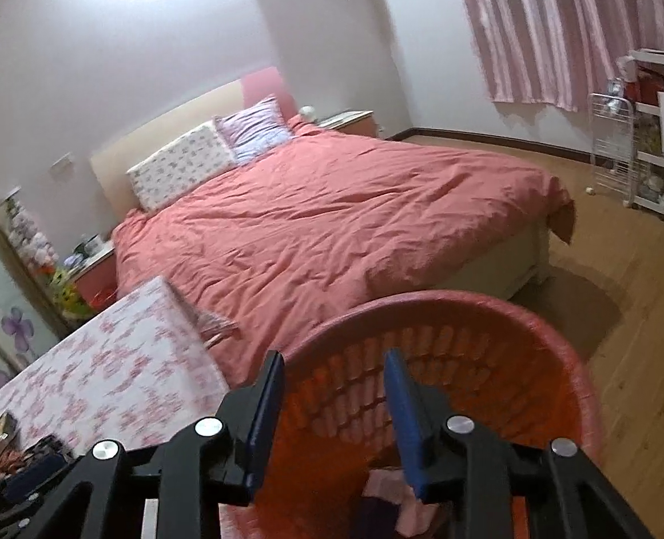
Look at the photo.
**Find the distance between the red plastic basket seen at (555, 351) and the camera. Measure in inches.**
8.5 inches

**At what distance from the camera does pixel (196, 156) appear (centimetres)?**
202.3 centimetres

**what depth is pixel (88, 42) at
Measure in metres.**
1.549 metres

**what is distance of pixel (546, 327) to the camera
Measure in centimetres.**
23.3 centimetres

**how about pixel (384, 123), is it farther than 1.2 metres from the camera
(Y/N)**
Y

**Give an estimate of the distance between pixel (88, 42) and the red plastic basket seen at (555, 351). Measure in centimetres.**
273.2 centimetres

